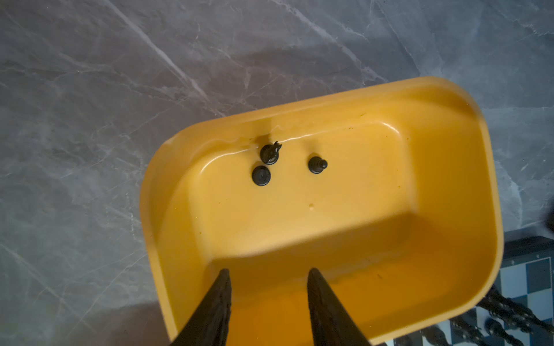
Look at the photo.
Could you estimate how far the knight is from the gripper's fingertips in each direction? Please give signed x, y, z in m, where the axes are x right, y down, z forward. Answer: (0.000, -0.065, 0.084)
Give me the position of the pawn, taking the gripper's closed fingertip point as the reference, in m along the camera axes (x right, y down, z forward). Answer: (0.045, -0.055, 0.091)
